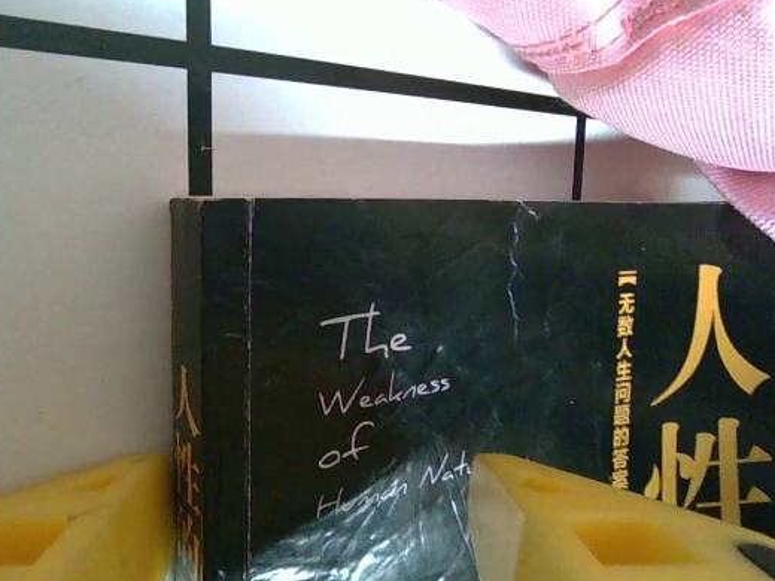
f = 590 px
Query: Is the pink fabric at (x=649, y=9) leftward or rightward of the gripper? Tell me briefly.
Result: The answer is right.
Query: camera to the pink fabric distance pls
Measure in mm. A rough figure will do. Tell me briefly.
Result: Maybe 95 millimeters.
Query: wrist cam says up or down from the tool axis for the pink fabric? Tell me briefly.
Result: Head up to aim at the pink fabric.
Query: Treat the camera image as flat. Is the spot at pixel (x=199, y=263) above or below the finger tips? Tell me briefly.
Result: In the camera image, the spot at pixel (x=199, y=263) is above the finger tips.
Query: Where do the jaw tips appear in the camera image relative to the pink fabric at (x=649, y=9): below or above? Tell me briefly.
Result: In the camera image, the jaw tips are below the pink fabric at (x=649, y=9).
